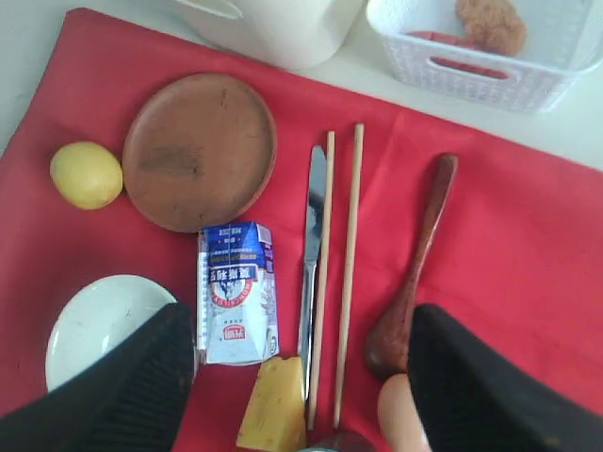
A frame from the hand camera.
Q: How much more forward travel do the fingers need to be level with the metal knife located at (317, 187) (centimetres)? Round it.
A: 27 centimetres
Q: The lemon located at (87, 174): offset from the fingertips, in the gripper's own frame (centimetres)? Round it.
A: 18 centimetres to the left / 4 centimetres down / 29 centimetres forward
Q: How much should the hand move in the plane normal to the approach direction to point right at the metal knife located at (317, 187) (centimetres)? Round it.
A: 2 centimetres to the right / 5 centimetres down
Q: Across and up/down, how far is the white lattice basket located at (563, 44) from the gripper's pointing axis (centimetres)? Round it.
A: 20 centimetres to the right / 7 centimetres up
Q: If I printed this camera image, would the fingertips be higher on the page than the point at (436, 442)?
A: yep
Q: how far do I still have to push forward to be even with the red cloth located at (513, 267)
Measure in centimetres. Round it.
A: 19 centimetres
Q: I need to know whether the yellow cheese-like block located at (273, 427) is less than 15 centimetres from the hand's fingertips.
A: nope
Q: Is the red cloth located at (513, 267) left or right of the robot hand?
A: right
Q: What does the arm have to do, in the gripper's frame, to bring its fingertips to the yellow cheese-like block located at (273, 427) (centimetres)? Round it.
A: 2 centimetres to the left / 18 centimetres down / 15 centimetres forward
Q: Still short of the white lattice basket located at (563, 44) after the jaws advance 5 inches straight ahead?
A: yep
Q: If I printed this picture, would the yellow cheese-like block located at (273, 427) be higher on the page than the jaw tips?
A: nope
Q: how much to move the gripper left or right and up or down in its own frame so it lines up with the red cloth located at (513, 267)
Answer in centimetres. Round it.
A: 15 centimetres to the right / 8 centimetres down
